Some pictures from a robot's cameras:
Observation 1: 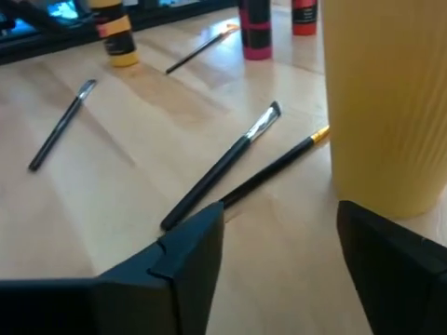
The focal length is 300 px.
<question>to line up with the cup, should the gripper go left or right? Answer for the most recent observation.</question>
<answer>right</answer>
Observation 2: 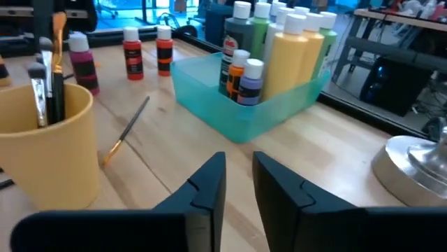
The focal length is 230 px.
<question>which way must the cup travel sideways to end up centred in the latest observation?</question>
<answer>right</answer>
